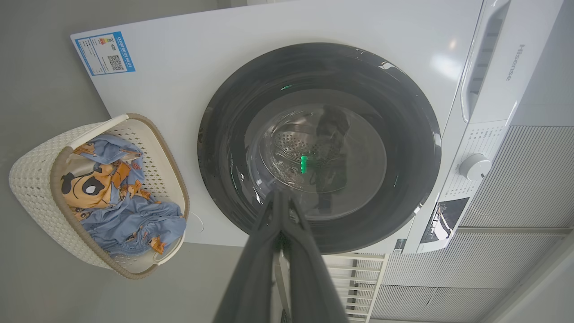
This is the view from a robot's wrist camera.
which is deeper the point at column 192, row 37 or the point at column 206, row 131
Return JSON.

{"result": "point at column 206, row 131"}

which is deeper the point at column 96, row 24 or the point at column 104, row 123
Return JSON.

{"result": "point at column 96, row 24"}

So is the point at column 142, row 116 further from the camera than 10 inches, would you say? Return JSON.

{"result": true}

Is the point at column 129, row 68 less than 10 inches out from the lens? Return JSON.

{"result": false}

